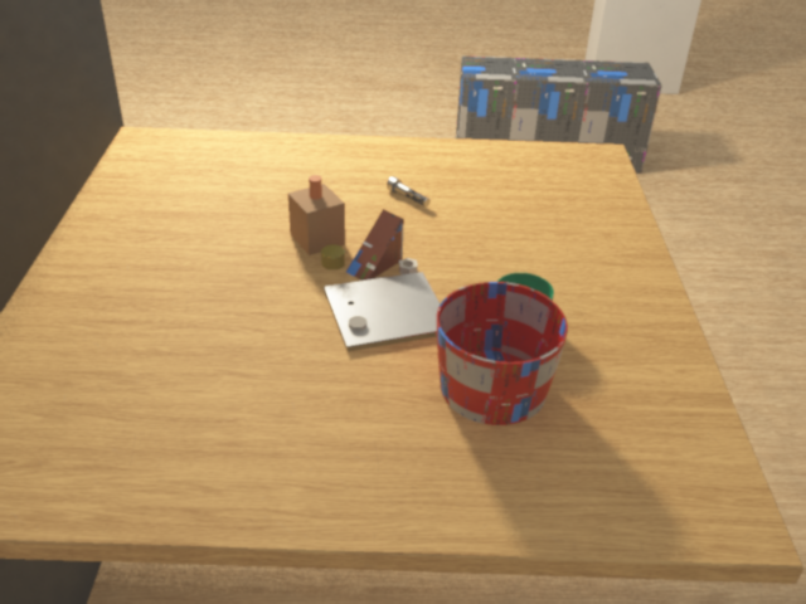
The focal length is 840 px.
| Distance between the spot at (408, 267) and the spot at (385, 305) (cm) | 9 |
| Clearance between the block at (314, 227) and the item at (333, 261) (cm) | 2 |
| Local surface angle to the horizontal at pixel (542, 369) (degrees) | 85 |
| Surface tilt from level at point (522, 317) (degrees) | 84 |
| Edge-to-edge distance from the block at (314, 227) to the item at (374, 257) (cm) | 5 |
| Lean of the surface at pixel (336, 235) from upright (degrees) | 0 |
